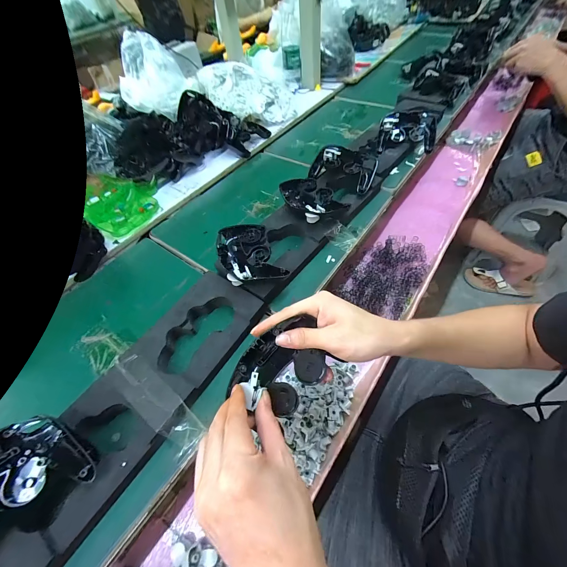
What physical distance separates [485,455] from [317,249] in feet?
1.246

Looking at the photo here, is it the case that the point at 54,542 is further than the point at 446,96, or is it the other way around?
the point at 446,96

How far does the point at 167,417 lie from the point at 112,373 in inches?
4.39

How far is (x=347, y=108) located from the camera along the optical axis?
2.930ft

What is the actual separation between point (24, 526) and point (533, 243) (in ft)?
6.993

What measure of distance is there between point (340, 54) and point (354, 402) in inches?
45.18

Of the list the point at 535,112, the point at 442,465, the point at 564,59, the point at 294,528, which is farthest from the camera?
the point at 535,112

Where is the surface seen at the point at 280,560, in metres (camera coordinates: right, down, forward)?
(-0.002, 0.178, 0.169)

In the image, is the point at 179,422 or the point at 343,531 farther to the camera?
the point at 343,531

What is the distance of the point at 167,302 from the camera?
0.486 meters

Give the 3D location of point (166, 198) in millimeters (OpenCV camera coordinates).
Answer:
(-290, -212, 653)

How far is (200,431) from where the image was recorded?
0.347m

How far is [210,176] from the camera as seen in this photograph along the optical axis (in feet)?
2.346

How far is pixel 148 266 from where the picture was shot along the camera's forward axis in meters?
0.529

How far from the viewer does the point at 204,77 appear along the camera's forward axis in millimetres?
783

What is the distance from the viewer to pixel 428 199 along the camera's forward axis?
713 millimetres

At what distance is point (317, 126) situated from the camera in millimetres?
785

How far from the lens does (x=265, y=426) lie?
0.239m

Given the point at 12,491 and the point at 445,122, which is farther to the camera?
the point at 445,122

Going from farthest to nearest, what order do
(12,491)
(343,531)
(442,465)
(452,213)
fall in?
(452,213)
(343,531)
(442,465)
(12,491)

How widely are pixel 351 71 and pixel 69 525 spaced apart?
138.0cm

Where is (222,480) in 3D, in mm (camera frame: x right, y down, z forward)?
(-41, 132, 176)

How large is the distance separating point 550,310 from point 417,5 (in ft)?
6.258
